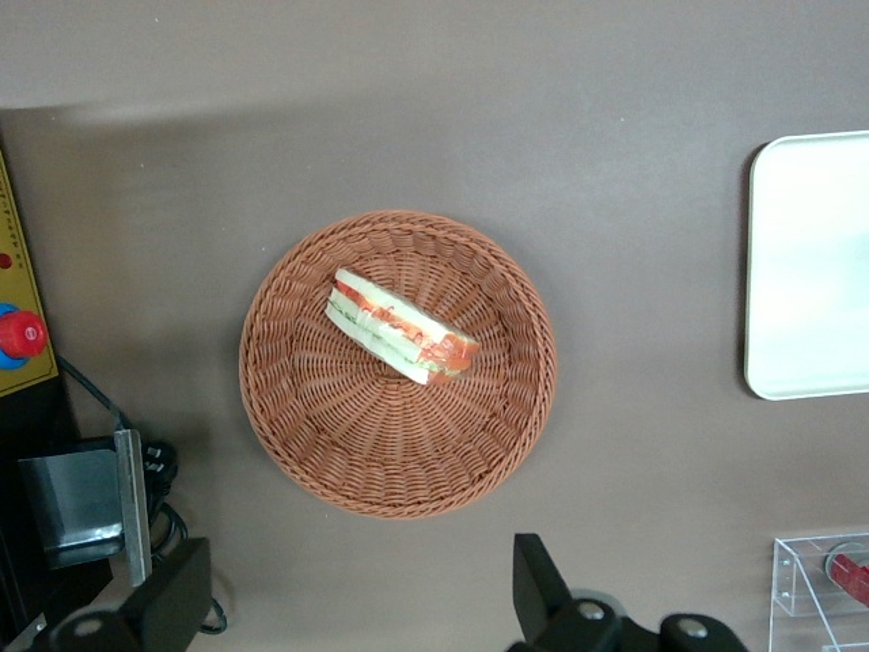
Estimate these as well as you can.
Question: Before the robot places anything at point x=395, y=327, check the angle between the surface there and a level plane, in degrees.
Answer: 45 deg

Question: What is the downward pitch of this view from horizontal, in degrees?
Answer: 80 deg

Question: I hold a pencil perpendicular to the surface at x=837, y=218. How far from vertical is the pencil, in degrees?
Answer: 0 deg

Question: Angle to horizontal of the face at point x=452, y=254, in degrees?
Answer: 60 deg

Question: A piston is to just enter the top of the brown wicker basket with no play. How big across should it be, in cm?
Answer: 27.4 centimeters

